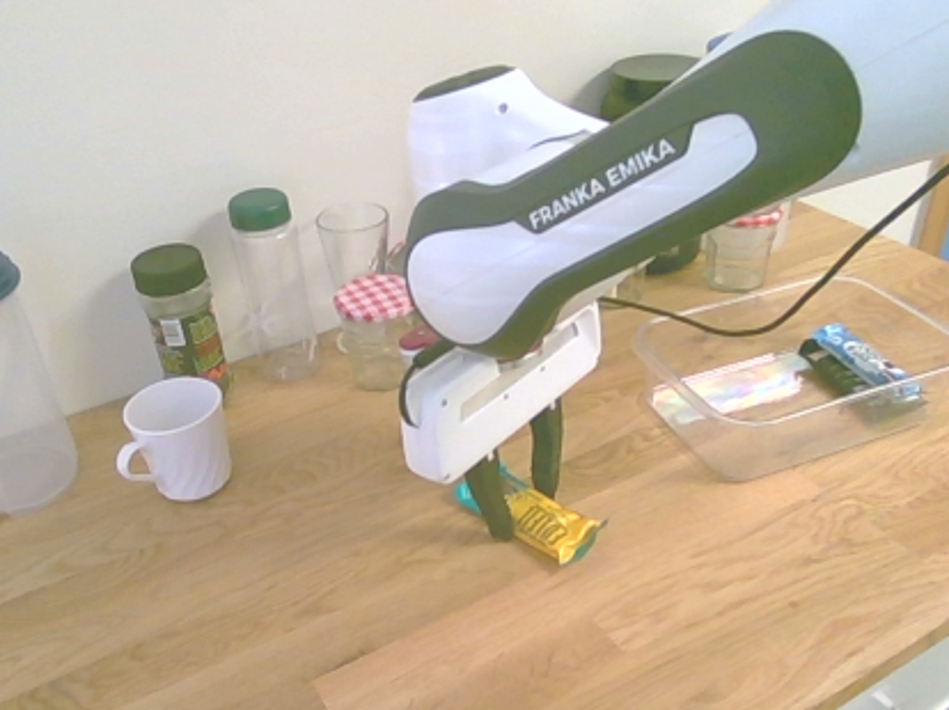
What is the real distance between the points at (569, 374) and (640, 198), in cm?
31.9
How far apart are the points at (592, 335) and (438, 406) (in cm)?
17.4
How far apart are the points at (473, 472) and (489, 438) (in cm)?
3.9
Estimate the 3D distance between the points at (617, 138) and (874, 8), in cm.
10.5
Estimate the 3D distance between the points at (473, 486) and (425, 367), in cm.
13.0
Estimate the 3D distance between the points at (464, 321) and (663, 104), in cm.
15.3
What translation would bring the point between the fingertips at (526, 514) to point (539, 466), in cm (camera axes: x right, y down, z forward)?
1.2, -4.0, 0.7
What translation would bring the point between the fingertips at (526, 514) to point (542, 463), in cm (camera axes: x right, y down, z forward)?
1.4, -4.2, 0.3
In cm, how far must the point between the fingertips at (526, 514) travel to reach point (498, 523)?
4.9
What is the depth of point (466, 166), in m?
0.55
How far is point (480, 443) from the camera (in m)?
0.64
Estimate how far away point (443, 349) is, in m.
0.61
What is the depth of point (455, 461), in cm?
62.8
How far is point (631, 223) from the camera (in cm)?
40.1
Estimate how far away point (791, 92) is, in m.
0.34
